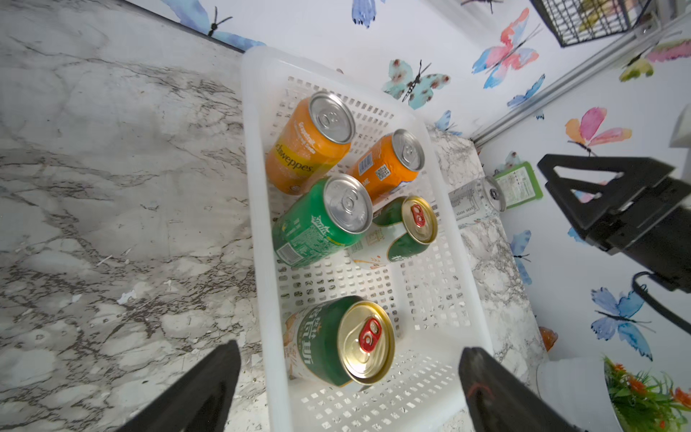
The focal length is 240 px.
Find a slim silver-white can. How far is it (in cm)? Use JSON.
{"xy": [478, 201], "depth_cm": 32.9}
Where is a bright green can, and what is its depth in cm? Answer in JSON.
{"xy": [327, 219], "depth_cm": 19.7}
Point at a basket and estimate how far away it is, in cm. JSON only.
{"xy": [423, 290], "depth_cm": 34.0}
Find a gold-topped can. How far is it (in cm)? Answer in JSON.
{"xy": [339, 339], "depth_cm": 16.2}
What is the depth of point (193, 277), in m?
0.232
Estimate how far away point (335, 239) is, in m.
0.205
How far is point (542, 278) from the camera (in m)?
0.634
